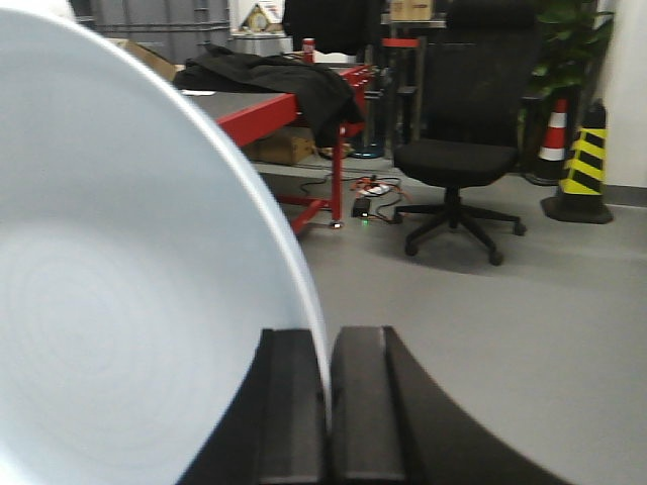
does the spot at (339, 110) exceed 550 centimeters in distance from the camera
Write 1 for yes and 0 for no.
0
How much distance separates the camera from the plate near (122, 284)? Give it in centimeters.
15.3 centimeters
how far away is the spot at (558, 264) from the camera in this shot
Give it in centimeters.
227.4 centimeters
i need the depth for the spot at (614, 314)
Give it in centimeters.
188.5 centimeters
